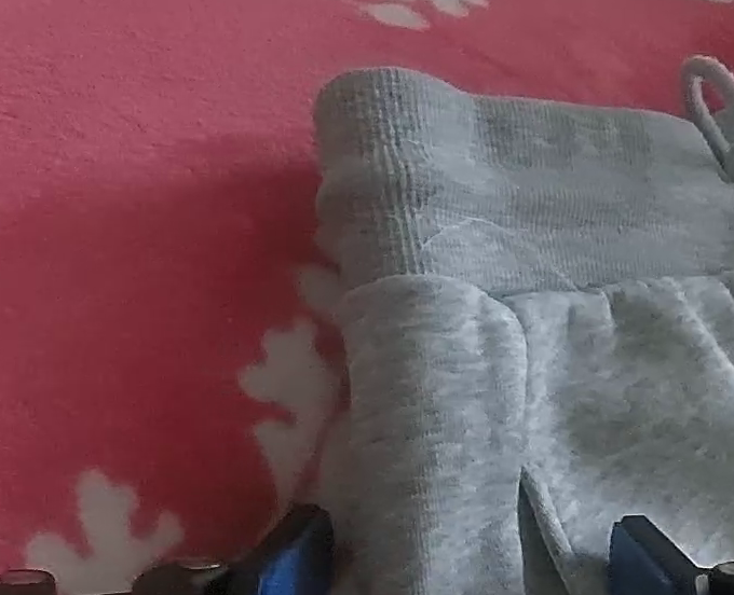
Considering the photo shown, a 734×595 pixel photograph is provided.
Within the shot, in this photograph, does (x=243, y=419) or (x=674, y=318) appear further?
(x=674, y=318)

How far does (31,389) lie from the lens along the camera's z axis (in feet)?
0.469

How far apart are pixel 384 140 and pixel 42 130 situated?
78 millimetres

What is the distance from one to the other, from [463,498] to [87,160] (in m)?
0.109

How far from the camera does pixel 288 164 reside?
0.193m

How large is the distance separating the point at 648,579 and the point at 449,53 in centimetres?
17.2

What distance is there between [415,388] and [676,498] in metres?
0.074

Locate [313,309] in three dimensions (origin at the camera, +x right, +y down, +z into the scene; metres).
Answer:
(-0.012, 0.003, 0.175)

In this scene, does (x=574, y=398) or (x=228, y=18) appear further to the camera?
(x=228, y=18)

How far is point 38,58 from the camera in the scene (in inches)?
7.16

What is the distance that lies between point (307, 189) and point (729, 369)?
11.2 cm

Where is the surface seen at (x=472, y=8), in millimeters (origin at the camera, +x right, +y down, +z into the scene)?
(33, -97, 257)

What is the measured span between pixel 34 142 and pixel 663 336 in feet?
0.502

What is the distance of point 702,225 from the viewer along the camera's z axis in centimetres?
21.4

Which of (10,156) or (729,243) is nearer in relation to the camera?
(10,156)

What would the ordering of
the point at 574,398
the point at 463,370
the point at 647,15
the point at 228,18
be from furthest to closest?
1. the point at 647,15
2. the point at 228,18
3. the point at 574,398
4. the point at 463,370

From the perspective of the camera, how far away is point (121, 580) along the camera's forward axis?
13.2cm

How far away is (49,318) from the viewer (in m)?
0.151

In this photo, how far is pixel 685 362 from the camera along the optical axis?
7.21 inches

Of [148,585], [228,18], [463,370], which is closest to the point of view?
[148,585]

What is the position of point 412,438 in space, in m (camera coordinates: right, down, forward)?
(0.008, 0.024, 0.139)

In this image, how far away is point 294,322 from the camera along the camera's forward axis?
17.2 cm

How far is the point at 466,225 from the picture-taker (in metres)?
0.172
